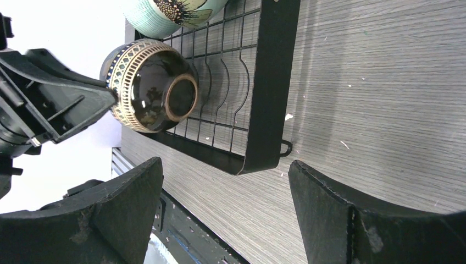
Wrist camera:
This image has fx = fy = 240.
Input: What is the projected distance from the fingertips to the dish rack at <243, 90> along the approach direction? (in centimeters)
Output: Something like 15.4 cm.
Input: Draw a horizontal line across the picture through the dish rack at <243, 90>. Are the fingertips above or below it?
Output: In the picture, the fingertips are below the dish rack at <243, 90>.
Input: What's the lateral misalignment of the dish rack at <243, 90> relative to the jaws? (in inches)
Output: Close to 0.8 in right.
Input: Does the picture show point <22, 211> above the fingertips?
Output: No.
